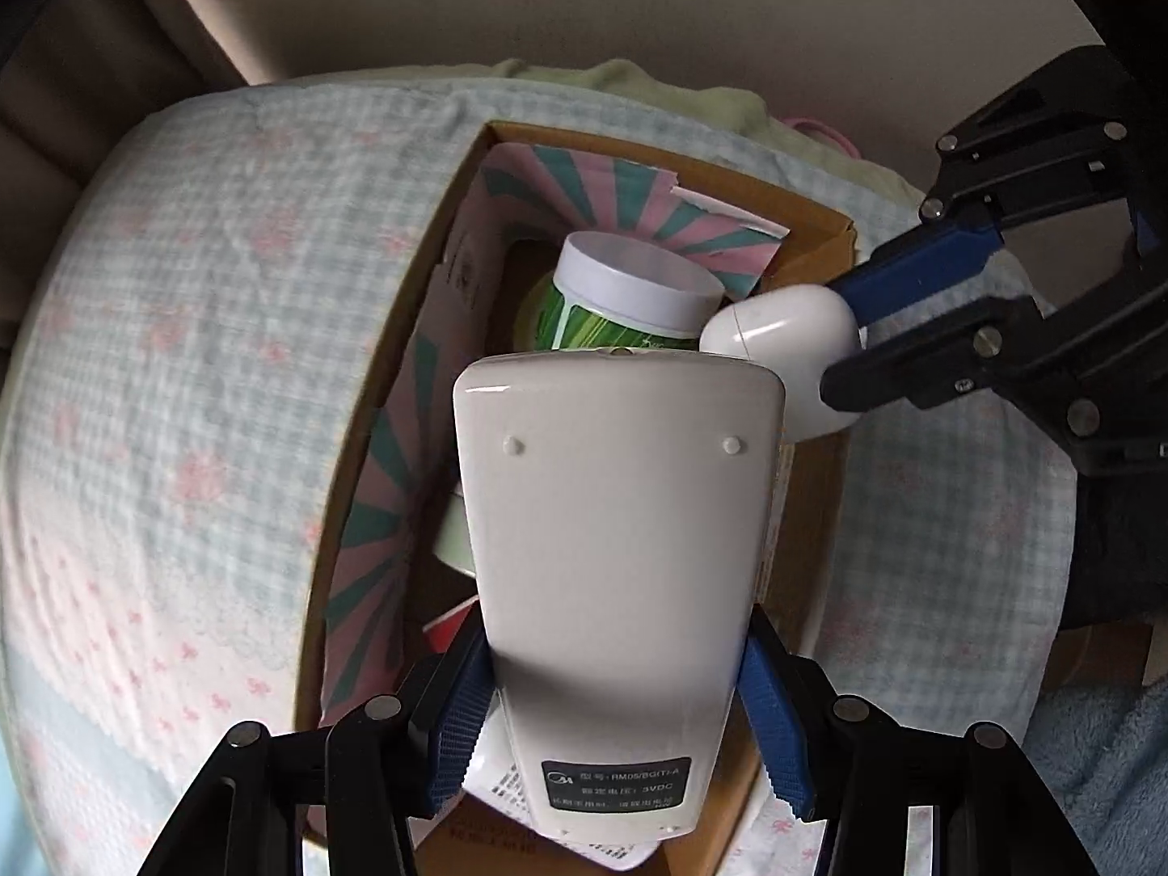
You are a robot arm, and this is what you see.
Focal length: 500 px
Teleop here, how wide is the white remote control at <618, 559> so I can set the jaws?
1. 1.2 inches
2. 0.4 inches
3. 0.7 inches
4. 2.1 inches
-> 4
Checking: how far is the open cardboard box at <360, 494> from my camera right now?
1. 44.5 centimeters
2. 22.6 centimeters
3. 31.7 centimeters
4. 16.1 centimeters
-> 4
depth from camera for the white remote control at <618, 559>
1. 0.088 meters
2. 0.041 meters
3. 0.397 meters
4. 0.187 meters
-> 1
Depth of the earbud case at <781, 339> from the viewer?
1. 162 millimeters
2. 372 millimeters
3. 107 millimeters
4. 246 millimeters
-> 3
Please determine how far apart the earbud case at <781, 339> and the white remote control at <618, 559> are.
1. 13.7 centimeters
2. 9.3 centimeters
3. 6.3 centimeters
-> 3
